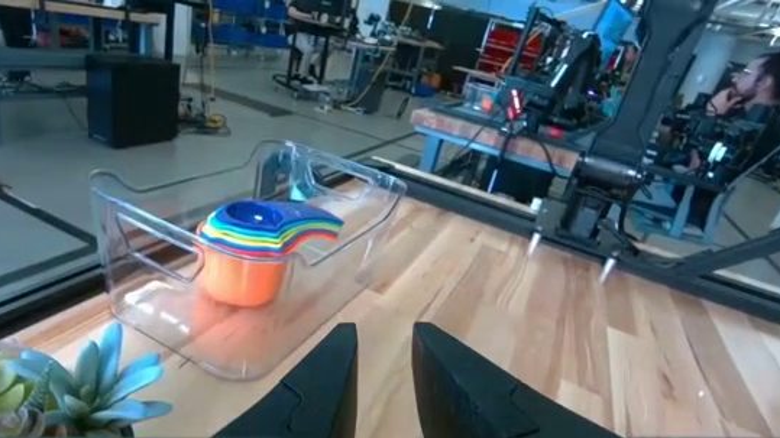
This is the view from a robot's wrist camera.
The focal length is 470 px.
Tell me the gap between the fingertips and the basket seen at (x=128, y=204). No need to be exact. Answer: 25 cm
